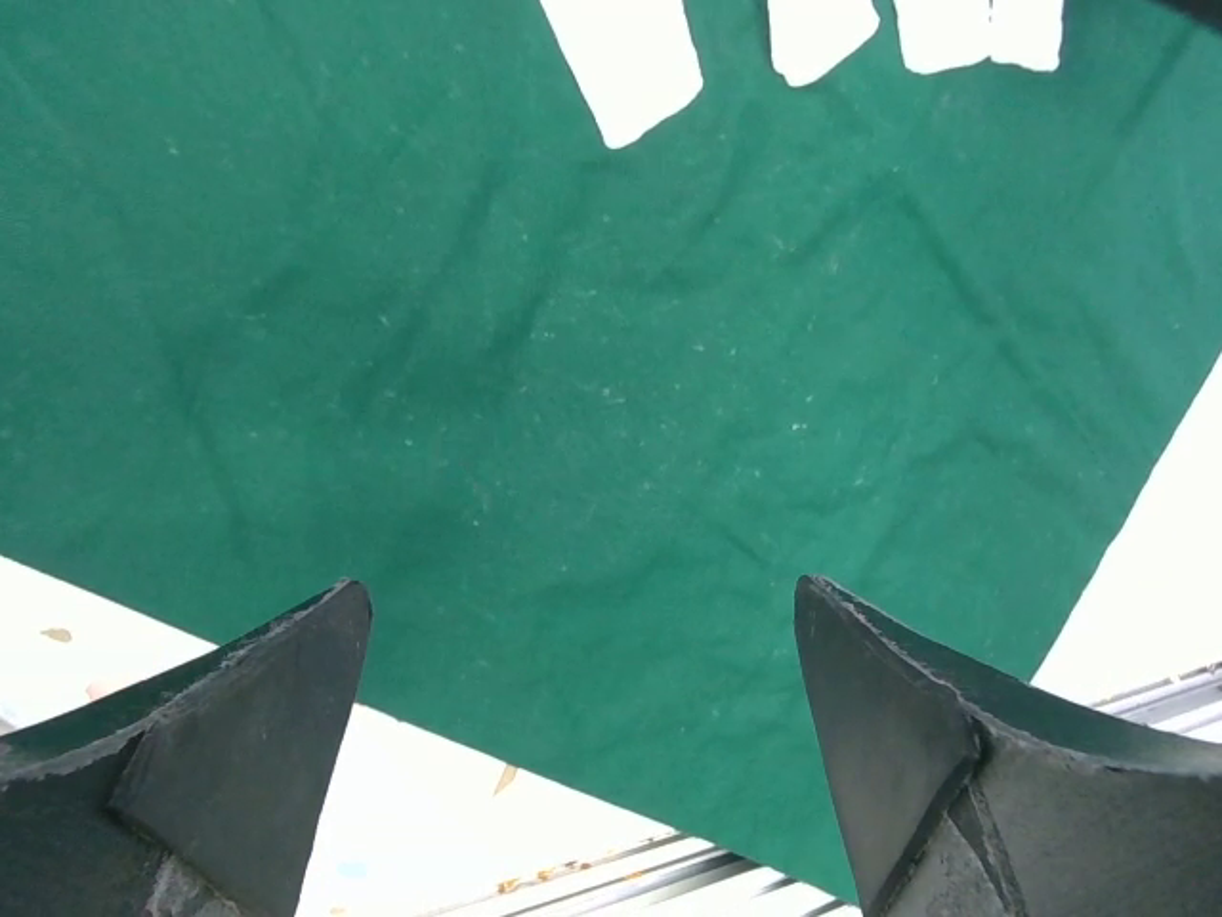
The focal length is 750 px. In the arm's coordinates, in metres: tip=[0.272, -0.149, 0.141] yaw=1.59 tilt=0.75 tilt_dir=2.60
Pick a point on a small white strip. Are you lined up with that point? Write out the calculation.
Small white strip: at (631, 52)
Where the gripper would land if lowered straight down: (431, 460)
Offset right in the picture: about 0.076 m
Offset up in the picture: about 0.141 m
Picture right, in the arm's axes = (cos(yaw), sin(yaw)) = (cos(1.59), sin(1.59)) = (-0.019, 1.000)
Picture up, in the arm's axes = (-sin(yaw), cos(yaw)) = (-1.000, -0.019)
Move = offset right * picture right + offset up * picture up = 0.076 * (-0.019, 1.000) + 0.141 * (-1.000, -0.019) = (-0.142, 0.073) m
New position = tip + move = (0.272, -0.149) + (-0.142, 0.073) = (0.130, -0.076) m
Distance to move = sqrt((-0.142)^2 + 0.073^2) = 0.160 m
Lined up (within 0.02 m)? 0.160 >= 0.02, so no
